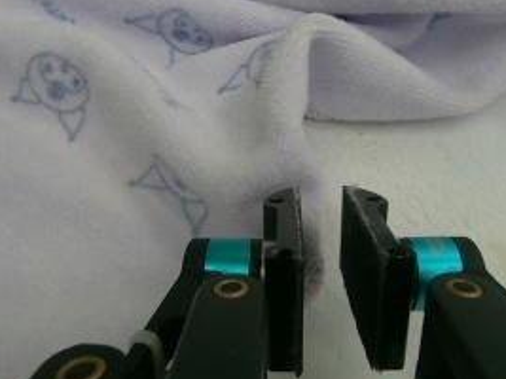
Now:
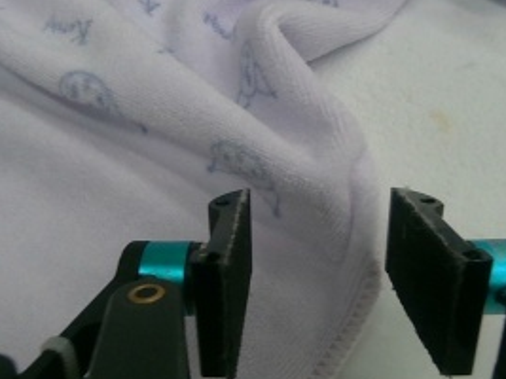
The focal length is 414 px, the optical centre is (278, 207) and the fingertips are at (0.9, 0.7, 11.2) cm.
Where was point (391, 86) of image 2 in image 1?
[446, 204]
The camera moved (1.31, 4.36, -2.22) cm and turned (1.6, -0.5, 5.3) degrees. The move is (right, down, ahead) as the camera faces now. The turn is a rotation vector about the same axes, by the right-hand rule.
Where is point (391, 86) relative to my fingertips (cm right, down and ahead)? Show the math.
Same point in image 1: (446, 204)
Lens distortion: small
Corrected for the turn = (446, 204) rotated by (-1.6, 0.5, -5.3) degrees = (450, 200)
Parallax in y = 200 − 86 = 114 px
Pixels from centre = 200 − 207 = -7 px
Depth = (focal length × move down − pixels from centre × move ahead) ÷ parallax = (414 × 4.36 − (-7) × (-2.22)) ÷ 114 = (1805.04 − 15.54) ÷ 114 = 1789.5 ÷ 114 = 15.7 cm
Right of the camera = (x − centre x) × depth ÷ focal length = (391 − 278) × 15.7 ÷ 414 = 4.3 cm
Down from the camera = (y − centre y) × depth ÷ focal length = (86 − 207) × 15.7 ÷ 414 = -4.6 cm
From the fingertips = (right, down, depth) − fingertips = (4.3, -4.6, 15.7) − (0.9, 0.7, 11.2) = (3.4, -5.3, 4.5) cm
If I closed now, would that point be between the fingertips? no
